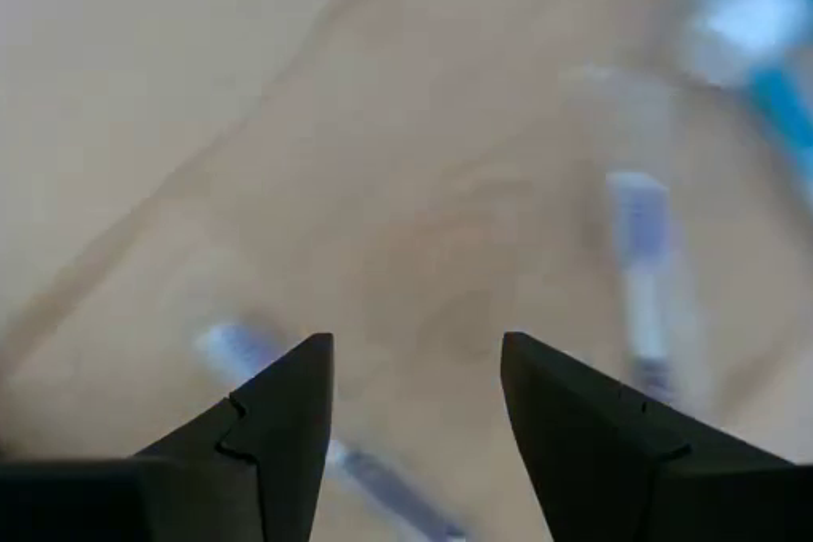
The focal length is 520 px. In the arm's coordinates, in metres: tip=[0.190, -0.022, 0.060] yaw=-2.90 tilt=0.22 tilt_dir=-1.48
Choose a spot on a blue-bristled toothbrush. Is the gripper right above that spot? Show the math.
Blue-bristled toothbrush: pixel (233, 345)
Where the gripper would land: (390, 288)
Error right in the image ≈ -0.055 m
Error up in the image ≈ -0.020 m
Image right, in the arm's axes = (cos(yaw), sin(yaw)) = (cos(-2.90), sin(-2.90)) = (-0.971, -0.239)
Image up, in the arm's axes = (-sin(yaw), cos(yaw)) = (0.239, -0.971)
Move = error right × image right + error up × image up = -0.055 × (-0.971, -0.239) + (-0.020) × (0.239, -0.971) = (0.049, 0.033) m
New position = tip + move = (0.190, -0.022) + (0.049, 0.033) = (0.239, 0.011) m
Length of the move = √(0.049² + 0.033²) = 0.059 m
Lined up (within 0.02 m)? 0.059 ≥ 0.02, so no
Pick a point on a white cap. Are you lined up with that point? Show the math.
White cap: pixel (754, 18)
Where the gripper would land: (390, 288)
Error right in the image ≈ 0.117 m
Error up in the image ≈ 0.090 m
Image right, in the arm's axes = (cos(yaw), sin(yaw)) = (cos(-2.90), sin(-2.90)) = (-0.971, -0.239)
Image up, in the arm's axes = (-sin(yaw), cos(yaw)) = (0.239, -0.971)
Move = error right × image right + error up × image up = 0.117 × (-0.971, -0.239) + 0.090 × (0.239, -0.971) = (-0.092, -0.115) m
New position = tip + move = (0.190, -0.022) + (-0.092, -0.115) = (0.098, -0.137) m
Length of the move = √((-0.092)² + (-0.115)²) = 0.147 m
Lined up (within 0.02 m)? 0.147 ≥ 0.02, so no
